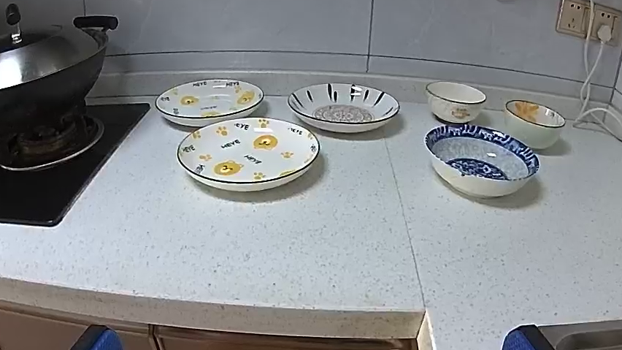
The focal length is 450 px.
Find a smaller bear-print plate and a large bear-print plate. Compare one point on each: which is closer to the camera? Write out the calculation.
Smaller bear-print plate: at (209, 101), depth ≈ 85.5 cm
Large bear-print plate: at (247, 153), depth ≈ 67.8 cm
Depths: 67.8 < 85.5
Closer to the camera: large bear-print plate
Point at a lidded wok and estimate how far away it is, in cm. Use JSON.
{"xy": [23, 77], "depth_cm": 53.7}
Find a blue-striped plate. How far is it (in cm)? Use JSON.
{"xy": [344, 107], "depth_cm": 84.7}
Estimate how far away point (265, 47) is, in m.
0.858
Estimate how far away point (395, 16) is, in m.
0.816
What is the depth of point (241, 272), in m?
0.464
